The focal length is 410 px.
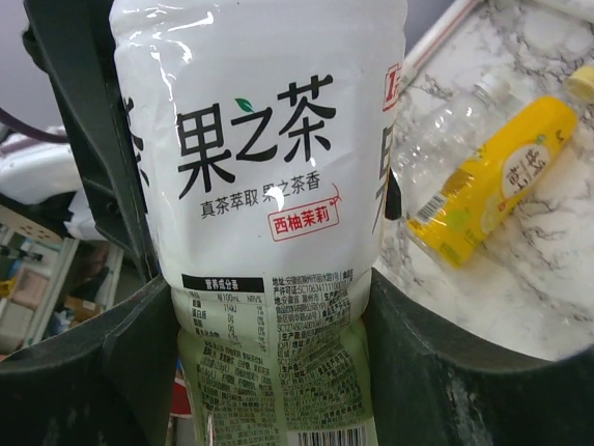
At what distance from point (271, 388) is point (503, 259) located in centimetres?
33.8

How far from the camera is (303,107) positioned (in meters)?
0.094

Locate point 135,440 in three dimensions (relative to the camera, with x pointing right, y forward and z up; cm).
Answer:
(-2.8, 6.9, -3.7)

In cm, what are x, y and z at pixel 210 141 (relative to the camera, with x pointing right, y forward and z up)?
(-2.0, 9.4, 1.9)

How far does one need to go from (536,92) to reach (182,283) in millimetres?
459

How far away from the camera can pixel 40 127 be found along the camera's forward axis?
0.650m

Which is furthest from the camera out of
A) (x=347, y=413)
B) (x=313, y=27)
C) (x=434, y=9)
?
(x=434, y=9)

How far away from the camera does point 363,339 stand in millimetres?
85

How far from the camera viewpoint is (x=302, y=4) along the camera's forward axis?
0.088 meters

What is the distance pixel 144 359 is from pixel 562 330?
0.347m

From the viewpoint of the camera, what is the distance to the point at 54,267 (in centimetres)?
232.0

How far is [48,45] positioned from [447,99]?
1.615 ft

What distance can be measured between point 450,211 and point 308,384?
0.285 metres

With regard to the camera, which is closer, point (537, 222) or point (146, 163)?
point (146, 163)

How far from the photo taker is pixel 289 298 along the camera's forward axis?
0.104m

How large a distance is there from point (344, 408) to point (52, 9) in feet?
0.582

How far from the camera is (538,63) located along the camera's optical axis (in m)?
0.444

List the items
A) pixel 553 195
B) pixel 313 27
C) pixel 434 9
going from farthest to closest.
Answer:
pixel 434 9, pixel 553 195, pixel 313 27

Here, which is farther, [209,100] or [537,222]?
[537,222]

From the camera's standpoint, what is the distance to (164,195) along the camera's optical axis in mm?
100

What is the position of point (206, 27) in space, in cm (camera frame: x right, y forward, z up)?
(-2.0, 8.8, 4.3)

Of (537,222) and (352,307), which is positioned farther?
(537,222)

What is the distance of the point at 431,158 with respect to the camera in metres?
0.513
